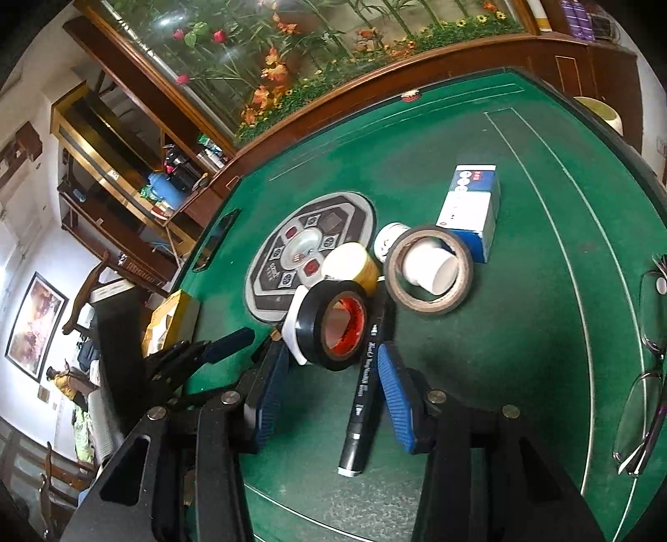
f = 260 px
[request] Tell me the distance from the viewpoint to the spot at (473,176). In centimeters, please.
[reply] 16.7 cm.
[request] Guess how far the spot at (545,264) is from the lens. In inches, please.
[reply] 5.3 in.
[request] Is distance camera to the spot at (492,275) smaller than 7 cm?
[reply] No.
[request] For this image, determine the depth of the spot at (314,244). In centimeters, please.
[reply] 29.5 cm.
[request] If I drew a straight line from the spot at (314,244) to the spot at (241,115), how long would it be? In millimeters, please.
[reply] 1397 mm.
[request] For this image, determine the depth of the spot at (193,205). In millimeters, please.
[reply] 1554 mm.
